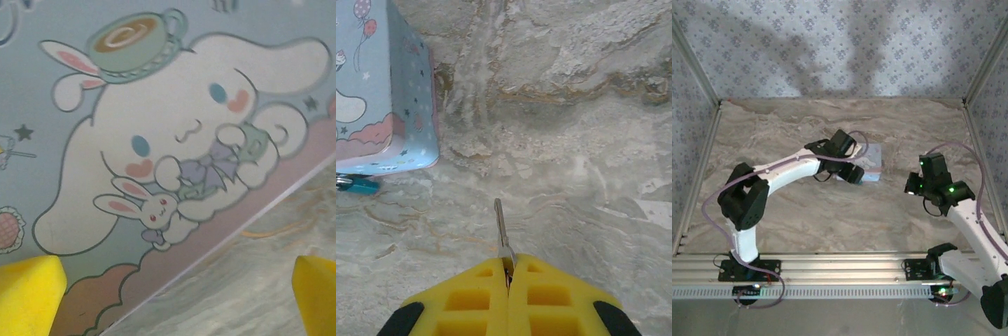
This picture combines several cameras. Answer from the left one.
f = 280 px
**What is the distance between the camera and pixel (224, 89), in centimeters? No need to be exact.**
10 centimeters

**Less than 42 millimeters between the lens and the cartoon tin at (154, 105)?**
no

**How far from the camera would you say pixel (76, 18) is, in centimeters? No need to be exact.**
10 centimeters

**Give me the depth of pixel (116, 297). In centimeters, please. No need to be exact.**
10 centimeters

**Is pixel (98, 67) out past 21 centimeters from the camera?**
no

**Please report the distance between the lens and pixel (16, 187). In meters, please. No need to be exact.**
0.09 meters

